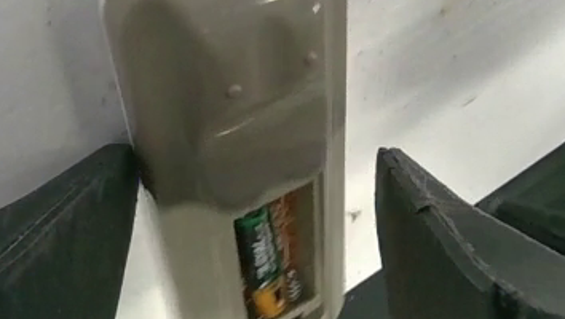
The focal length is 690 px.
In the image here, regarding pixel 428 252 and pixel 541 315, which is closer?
pixel 541 315

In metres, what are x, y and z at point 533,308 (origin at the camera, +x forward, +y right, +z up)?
(0.064, 0.023, -0.013)

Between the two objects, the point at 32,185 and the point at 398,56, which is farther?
the point at 398,56

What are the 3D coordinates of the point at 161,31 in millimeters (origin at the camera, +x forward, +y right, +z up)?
(118, -21, 22)

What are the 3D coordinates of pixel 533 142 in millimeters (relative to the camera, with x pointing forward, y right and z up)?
(259, 94, 7)

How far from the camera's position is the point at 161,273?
0.602 feet

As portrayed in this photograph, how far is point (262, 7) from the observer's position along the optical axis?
0.122 meters

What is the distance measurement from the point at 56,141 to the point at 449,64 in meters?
0.115

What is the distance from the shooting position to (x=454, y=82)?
207 millimetres

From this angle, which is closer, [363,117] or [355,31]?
[355,31]

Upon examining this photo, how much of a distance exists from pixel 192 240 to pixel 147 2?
2.19 inches

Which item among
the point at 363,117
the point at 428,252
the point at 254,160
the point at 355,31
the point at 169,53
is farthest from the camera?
the point at 363,117

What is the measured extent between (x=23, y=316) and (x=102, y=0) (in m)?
0.061

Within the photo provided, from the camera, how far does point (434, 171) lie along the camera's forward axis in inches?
9.11

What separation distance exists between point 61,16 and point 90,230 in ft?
0.131

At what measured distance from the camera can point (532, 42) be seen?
219mm

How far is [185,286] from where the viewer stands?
0.529 ft

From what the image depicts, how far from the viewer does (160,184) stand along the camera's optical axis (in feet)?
0.469

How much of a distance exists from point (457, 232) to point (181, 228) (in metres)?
0.070

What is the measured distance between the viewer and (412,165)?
13.0 centimetres

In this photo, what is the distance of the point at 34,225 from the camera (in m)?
0.097

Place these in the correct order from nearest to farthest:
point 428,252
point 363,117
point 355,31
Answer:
point 428,252 < point 355,31 < point 363,117

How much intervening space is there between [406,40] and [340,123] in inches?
1.66
